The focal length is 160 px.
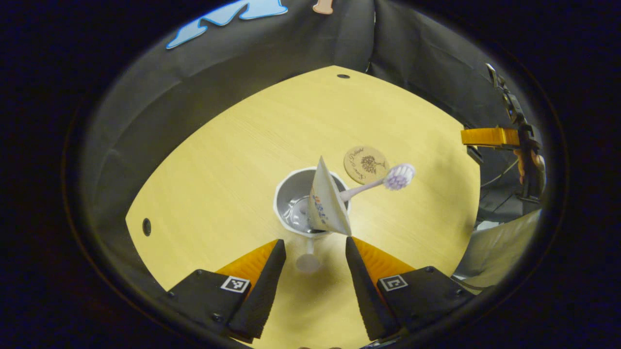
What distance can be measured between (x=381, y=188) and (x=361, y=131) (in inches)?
7.39

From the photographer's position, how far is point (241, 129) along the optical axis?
40.3 cm

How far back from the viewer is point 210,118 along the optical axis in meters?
0.435

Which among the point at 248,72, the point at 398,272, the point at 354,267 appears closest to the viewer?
the point at 398,272

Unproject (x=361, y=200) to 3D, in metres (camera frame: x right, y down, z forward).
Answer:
(0.103, 0.055, 0.297)

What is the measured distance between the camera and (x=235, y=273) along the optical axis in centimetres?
7.7

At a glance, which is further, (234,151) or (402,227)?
(234,151)

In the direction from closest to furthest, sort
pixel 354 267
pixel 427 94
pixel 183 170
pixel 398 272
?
pixel 398 272 < pixel 354 267 < pixel 183 170 < pixel 427 94

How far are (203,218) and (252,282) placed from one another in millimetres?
290

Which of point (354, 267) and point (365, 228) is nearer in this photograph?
point (354, 267)

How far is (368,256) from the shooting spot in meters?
0.103

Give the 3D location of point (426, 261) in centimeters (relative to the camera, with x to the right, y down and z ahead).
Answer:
(25.5, 21.5, 21.5)

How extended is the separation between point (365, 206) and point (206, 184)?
1.207 ft

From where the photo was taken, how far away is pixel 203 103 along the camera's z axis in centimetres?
37.0

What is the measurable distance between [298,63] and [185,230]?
32.08 inches

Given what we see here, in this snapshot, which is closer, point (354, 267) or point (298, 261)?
point (354, 267)

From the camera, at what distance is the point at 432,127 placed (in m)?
0.409

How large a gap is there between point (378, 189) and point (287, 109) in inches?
14.78

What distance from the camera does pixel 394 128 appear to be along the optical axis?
0.399m

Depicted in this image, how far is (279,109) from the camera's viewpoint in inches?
17.43

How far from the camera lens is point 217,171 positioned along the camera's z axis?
1.093 ft

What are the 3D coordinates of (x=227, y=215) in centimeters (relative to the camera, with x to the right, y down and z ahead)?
(-17.5, 9.4, 27.8)

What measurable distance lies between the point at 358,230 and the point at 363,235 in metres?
0.015
